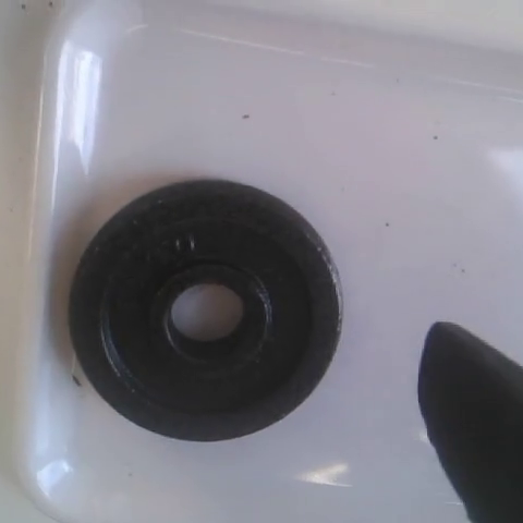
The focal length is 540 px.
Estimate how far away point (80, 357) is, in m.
0.185
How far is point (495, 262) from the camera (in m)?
0.192
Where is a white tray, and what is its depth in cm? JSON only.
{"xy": [415, 142], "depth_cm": 18.2}
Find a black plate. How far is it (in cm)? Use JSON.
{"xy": [207, 312], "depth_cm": 18.7}
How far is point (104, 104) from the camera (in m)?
0.176
